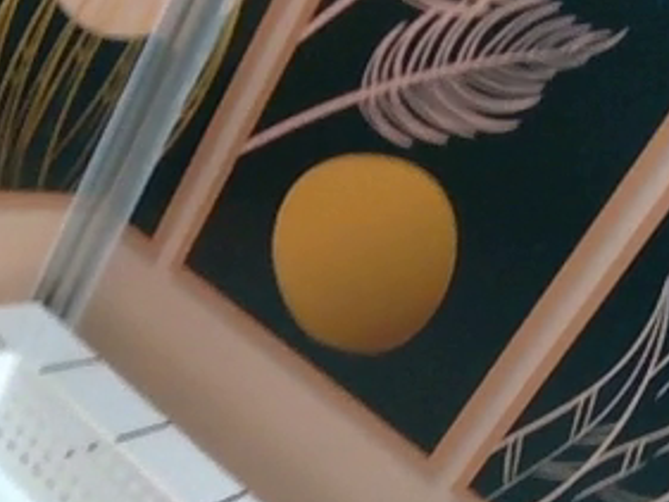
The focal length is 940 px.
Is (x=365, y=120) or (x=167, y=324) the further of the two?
(x=167, y=324)

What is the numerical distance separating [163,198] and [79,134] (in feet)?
0.337

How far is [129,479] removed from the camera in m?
0.635

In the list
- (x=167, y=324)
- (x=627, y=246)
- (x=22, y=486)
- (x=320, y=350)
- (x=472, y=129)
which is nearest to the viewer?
(x=22, y=486)

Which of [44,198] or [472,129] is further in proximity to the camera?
[44,198]

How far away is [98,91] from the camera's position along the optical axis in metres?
0.874

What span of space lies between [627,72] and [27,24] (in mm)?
470

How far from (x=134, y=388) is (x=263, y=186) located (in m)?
0.251

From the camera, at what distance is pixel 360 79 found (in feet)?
2.775

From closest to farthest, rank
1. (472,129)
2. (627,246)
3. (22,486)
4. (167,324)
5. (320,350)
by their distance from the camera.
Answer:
(22,486) < (627,246) < (472,129) < (320,350) < (167,324)

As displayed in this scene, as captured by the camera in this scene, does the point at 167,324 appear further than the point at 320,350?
Yes

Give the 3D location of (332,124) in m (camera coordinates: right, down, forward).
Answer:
(-0.003, -0.110, 0.859)

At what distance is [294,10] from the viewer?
869mm

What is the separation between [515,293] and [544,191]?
86mm

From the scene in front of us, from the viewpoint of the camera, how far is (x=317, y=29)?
861mm

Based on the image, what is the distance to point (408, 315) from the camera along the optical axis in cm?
83.4

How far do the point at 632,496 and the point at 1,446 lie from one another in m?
0.498

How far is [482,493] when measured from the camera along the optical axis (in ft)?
2.645

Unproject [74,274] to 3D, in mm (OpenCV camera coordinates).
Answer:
(-268, 25, 963)

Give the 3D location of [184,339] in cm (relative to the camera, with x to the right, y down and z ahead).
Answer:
(-15.0, 8.8, 93.0)

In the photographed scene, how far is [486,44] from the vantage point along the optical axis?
2.616 ft

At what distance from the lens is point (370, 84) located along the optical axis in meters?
0.843

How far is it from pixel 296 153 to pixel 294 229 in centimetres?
6.9
